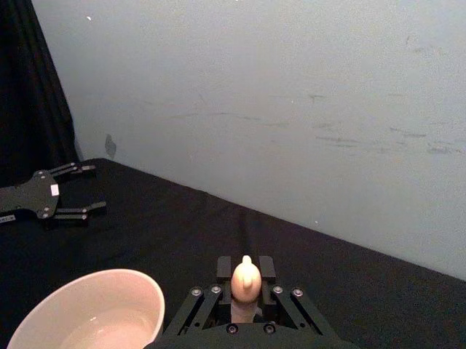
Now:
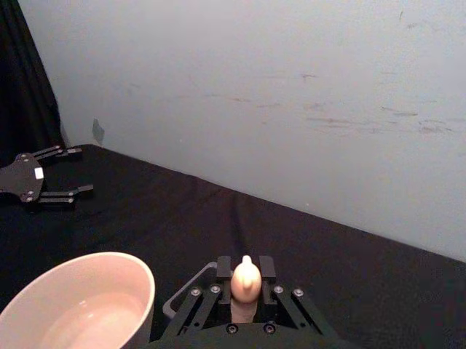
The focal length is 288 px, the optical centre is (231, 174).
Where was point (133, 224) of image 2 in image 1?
[143, 239]
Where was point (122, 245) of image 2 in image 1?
[133, 262]
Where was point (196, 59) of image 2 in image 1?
[207, 78]
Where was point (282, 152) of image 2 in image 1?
[290, 170]
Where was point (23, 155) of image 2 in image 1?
[40, 172]
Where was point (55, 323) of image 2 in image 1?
[67, 339]
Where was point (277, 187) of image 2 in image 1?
[285, 204]
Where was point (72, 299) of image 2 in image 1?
[83, 315]
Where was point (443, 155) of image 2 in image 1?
[453, 176]
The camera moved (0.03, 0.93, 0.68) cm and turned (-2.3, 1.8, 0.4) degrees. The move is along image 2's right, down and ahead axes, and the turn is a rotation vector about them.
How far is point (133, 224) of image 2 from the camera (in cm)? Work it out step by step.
In image 1: (143, 239)
Lens distortion: small
With the camera's turn undone = (143, 239) rotated by (2.3, -1.8, -0.4) degrees = (134, 228)
Shift in y = 228 - 224 = 4 px, too small to triangulate
Depth ≈ 47.4 cm
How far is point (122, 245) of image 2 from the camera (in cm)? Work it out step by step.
In image 1: (133, 262)
Lens distortion: small
With the camera's turn undone = (133, 262) rotated by (2.3, -1.8, -0.4) degrees = (125, 251)
Shift in y = 251 - 245 = 6 px, too small to triangulate
Depth ≈ 42.8 cm
